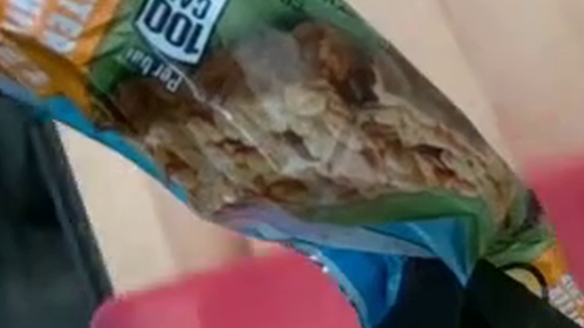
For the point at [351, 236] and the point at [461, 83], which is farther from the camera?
The point at [461, 83]
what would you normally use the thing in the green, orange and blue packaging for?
eating as a snack
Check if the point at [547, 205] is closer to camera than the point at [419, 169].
No
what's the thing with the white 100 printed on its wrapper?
it looks like a granola bar in its wrapper.
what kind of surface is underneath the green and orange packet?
there's a pale beige surface under it.
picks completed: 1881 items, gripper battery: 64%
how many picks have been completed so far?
1881 items
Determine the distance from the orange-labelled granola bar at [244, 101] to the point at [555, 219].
0.251 meters
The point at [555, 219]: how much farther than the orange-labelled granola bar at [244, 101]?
0.212 meters
